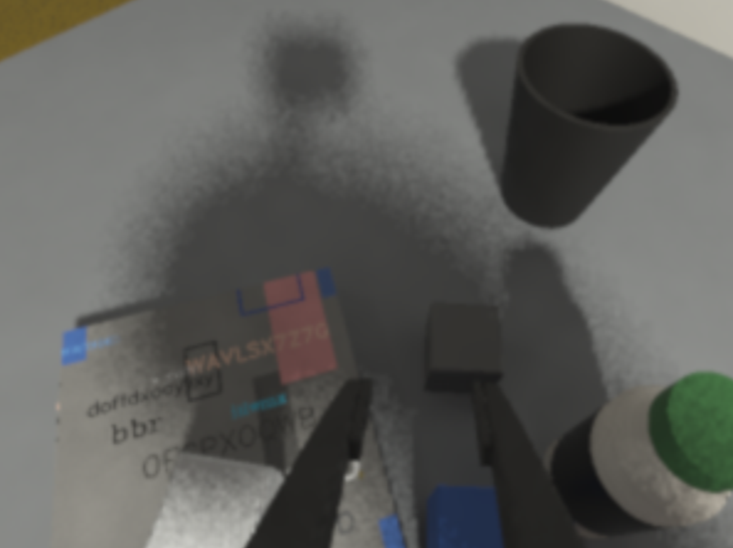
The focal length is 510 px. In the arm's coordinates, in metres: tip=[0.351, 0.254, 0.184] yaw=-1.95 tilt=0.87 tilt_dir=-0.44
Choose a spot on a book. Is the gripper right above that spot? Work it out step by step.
Book: at (223, 406)
Going straight down, the gripper lands at: (403, 457)
Error right in the image ≈ -0.079 m
Error up in the image ≈ 0.014 m
Image right, in the arm's axes = (cos(yaw), sin(yaw)) = (cos(-1.95), sin(-1.95)) = (-0.370, -0.929)
Image up, in the arm's axes = (-sin(yaw), cos(yaw)) = (0.929, -0.370)
Move = error right * image right + error up * image up = -0.079 * (-0.370, -0.929) + 0.014 * (0.929, -0.370) = (0.042, 0.068) m
New position = tip + move = (0.351, 0.254) + (0.042, 0.068) = (0.393, 0.322) m
Length of the move = sqrt(0.042^2 + 0.068^2) = 0.080 m
Lined up (within 0.02 m)? 0.080 >= 0.02, so no
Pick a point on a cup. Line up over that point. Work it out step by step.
Cup: at (566, 146)
Going straight down, the gripper lands at: (403, 457)
Error right in the image ≈ 0.065 m
Error up in the image ≈ 0.123 m
Image right, in the arm's axes = (cos(yaw), sin(yaw)) = (cos(-1.95), sin(-1.95)) = (-0.370, -0.929)
Image up, in the arm's axes = (-sin(yaw), cos(yaw)) = (0.929, -0.370)
Move = error right * image right + error up * image up = 0.065 * (-0.370, -0.929) + 0.123 * (0.929, -0.370) = (0.090, -0.106) m
New position = tip + move = (0.351, 0.254) + (0.090, -0.106) = (0.441, 0.148) m
Length of the move = sqrt(0.090^2 + (-0.106)^2) = 0.139 m
Lined up to begin with (within 0.02 m)? 0.139 >= 0.02, so no
